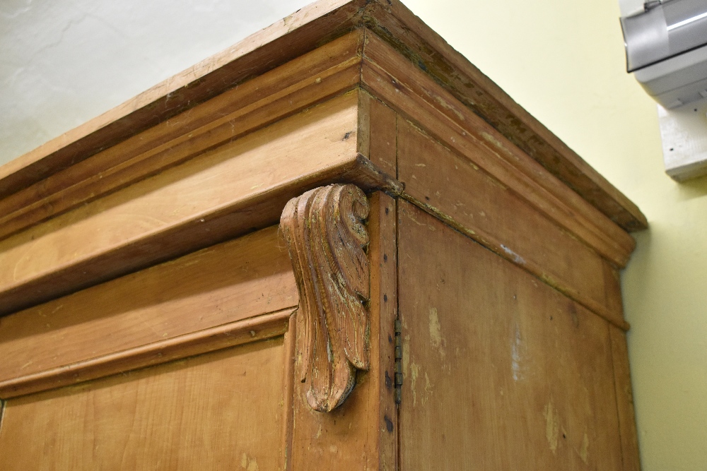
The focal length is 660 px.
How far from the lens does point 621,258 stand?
1.06 meters

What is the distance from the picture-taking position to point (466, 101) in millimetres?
750

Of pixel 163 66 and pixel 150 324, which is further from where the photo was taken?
pixel 163 66

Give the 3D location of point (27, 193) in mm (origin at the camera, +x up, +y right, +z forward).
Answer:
(58, -457, 926)

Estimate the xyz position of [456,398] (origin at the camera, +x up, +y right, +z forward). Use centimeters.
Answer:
(-16, 10, 64)

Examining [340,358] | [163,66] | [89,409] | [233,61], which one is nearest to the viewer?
[340,358]

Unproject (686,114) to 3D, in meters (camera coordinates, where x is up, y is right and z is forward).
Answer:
(0.19, 0.53, 1.05)

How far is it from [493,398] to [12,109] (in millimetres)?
1771

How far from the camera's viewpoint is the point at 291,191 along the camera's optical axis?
0.66m

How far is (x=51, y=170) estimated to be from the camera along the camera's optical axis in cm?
88

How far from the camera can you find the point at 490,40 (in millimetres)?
1382

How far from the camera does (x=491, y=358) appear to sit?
0.71 m

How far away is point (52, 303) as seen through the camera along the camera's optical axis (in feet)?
3.08

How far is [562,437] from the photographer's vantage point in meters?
0.79

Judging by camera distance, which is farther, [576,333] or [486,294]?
[576,333]

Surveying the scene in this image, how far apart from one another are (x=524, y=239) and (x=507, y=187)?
70mm

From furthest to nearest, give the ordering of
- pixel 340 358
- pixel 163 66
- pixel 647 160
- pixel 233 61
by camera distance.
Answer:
1. pixel 163 66
2. pixel 647 160
3. pixel 233 61
4. pixel 340 358

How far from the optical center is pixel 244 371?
0.67 meters

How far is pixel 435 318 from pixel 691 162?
613 mm

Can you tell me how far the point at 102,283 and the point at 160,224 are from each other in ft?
0.58

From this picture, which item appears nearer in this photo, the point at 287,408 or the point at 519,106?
the point at 287,408

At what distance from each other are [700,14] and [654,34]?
0.06 metres

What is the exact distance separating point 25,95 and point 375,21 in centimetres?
161
